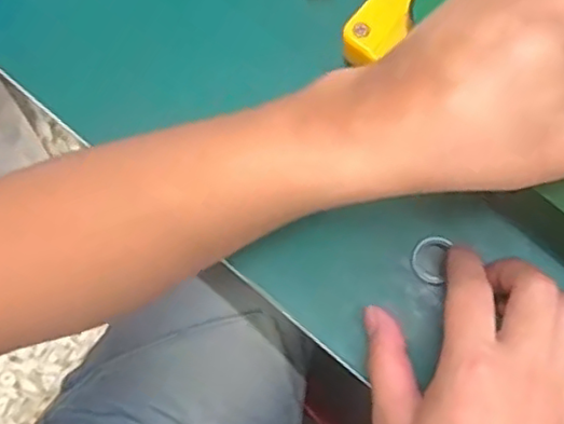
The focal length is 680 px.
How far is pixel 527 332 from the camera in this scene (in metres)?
0.279

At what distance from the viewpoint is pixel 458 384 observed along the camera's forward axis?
0.886 ft

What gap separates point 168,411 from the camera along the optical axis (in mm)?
514

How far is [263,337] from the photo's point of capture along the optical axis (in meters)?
0.542

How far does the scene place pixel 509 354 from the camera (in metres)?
0.275

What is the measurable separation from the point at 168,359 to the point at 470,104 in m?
0.369

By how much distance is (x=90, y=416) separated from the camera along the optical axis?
1.689ft

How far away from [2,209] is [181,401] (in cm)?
25.4

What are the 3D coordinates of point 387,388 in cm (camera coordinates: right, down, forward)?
(4.9, 8.1, 30.4)

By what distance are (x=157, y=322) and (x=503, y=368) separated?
317 mm

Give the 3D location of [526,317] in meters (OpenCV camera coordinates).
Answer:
(0.107, 0.046, 0.282)

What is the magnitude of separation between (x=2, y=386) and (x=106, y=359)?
475 mm

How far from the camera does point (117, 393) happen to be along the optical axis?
517 mm

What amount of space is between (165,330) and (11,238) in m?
0.238

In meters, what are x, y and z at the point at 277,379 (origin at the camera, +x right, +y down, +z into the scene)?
(-0.001, 0.134, 0.546)

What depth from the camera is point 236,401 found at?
0.528 m

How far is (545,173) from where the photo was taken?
0.748ft
